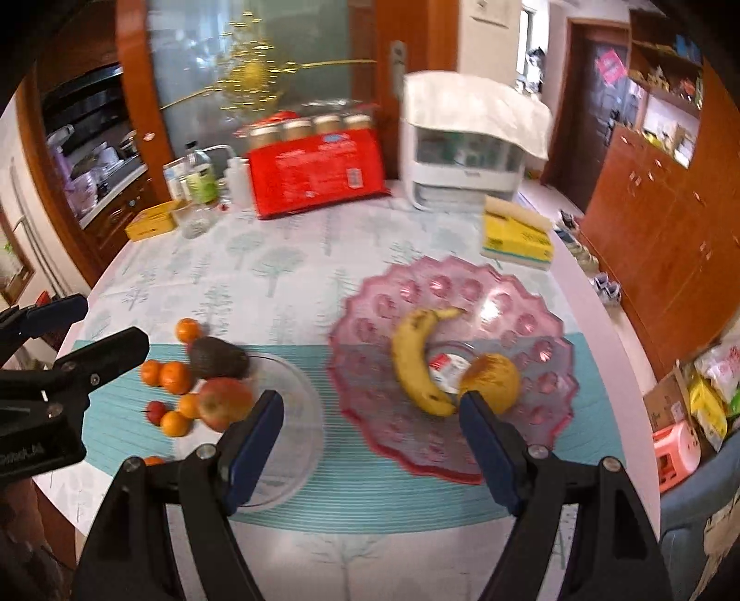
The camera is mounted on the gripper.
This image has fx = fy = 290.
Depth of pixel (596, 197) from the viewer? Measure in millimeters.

1461 millimeters.

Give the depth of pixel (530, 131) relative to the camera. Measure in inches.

15.4 inches.

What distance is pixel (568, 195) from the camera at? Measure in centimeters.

232.5 centimeters.

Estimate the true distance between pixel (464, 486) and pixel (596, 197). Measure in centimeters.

227.2 centimeters.

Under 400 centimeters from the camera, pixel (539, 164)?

Yes.

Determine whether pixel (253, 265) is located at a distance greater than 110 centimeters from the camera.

No.

